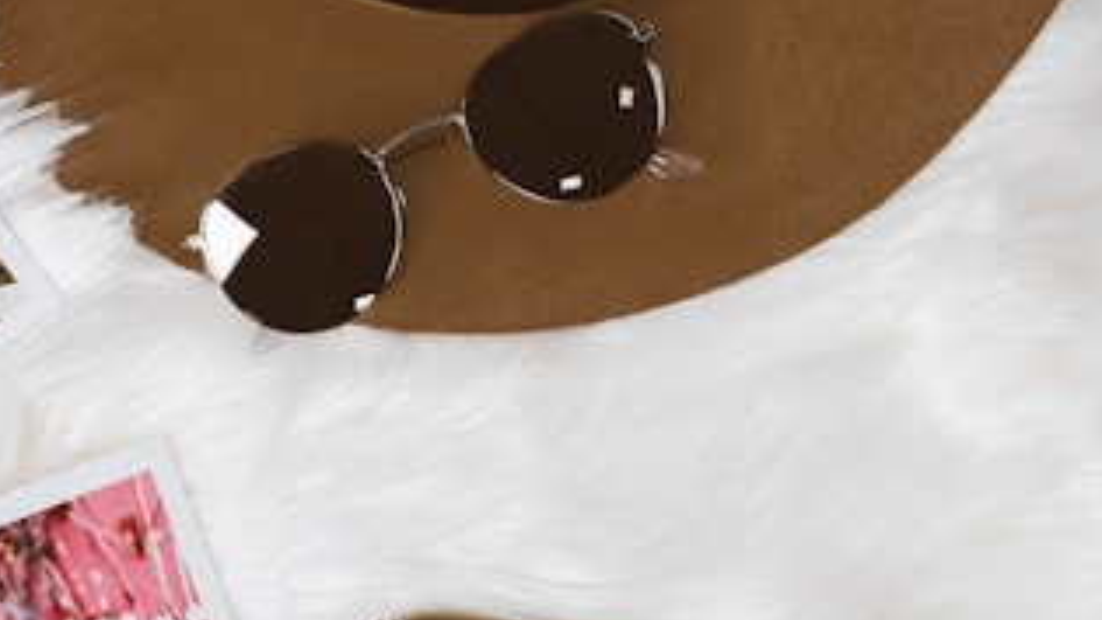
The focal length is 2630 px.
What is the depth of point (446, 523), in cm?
69.4
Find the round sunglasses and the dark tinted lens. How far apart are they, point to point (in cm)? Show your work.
Round sunglasses: pixel (509, 124), depth: about 65.6 cm
Dark tinted lens: pixel (302, 236), depth: about 66.5 cm
Difference across the image: about 5.8 cm
Depth difference = 66.5 - 65.6 = 0.9 cm
Distance = sqrt(difference across the image^2 + depth difference^2) = sqrt(5.8^2 + 0.9^2) = 5.9 cm
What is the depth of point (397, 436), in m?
0.690
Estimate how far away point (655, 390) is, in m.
0.689
